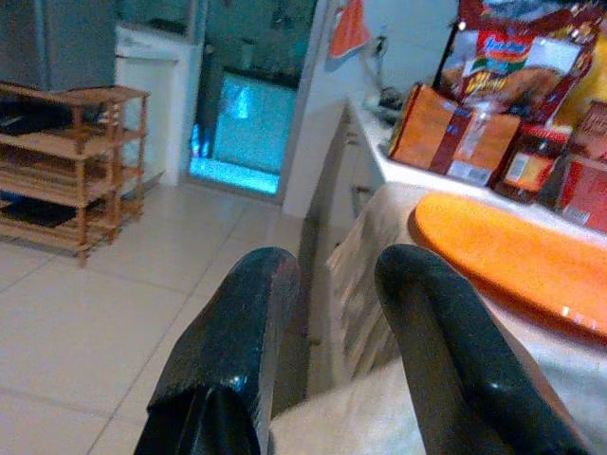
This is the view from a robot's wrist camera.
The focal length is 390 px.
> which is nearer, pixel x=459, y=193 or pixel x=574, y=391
Pixel x=574, y=391
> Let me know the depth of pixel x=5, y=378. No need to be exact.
~890 mm
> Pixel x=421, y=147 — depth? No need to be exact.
~608 mm
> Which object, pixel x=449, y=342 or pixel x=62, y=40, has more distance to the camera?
Pixel x=62, y=40
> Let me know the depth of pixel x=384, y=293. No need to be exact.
~98 mm
